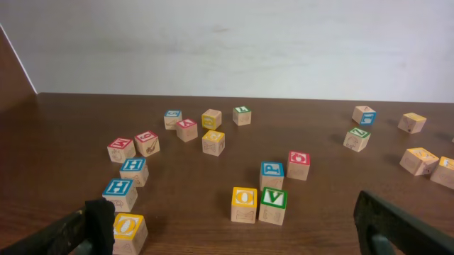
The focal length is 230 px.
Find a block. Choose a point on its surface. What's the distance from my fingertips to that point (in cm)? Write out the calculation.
Where the fingertips would meet: pixel (224, 209), depth ≈ 9.5 cm
Block: pixel (243, 215), depth ≈ 27.7 cm
Forward = object depth − fingertip depth = 27.7 − 9.5 = 18.2 cm
Right of the fingertips ≈ 2.1 cm
Down from the fingertips ≈ 7.2 cm
Distance = √(forward² + right² + down²) = √(18.2² + 2.1² + 7.2²) = 19.7 cm
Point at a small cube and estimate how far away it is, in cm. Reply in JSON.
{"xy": [120, 149], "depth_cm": 36.2}
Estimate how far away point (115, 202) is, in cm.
28.4
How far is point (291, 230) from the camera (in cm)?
27.6
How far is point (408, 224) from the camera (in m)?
0.068
